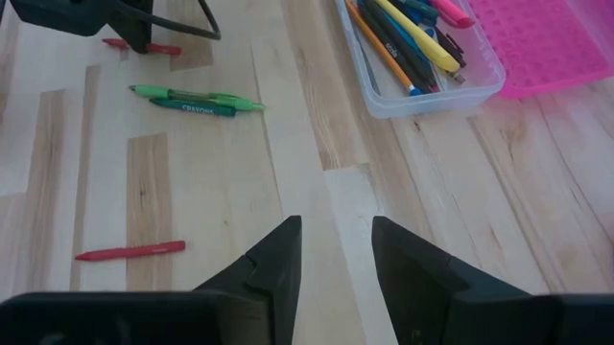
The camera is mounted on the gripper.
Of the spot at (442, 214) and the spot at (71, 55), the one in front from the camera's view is the spot at (442, 214).
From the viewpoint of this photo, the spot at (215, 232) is 10.4 in away.
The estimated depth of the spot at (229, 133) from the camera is 11.9 in.
